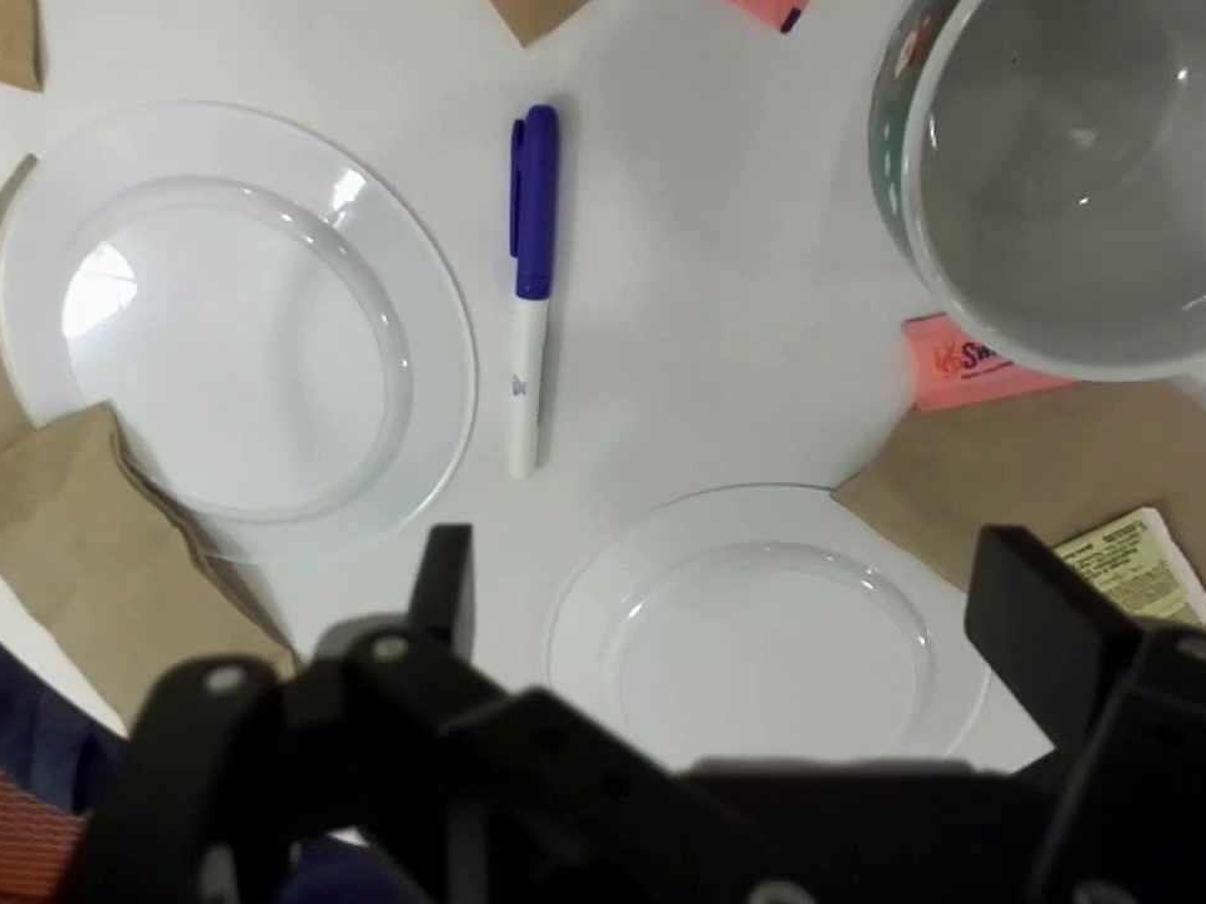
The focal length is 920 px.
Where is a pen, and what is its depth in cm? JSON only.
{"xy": [535, 133], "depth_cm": 29.2}
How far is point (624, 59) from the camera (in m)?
0.29
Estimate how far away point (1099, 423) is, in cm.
32.8
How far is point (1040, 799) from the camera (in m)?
0.09
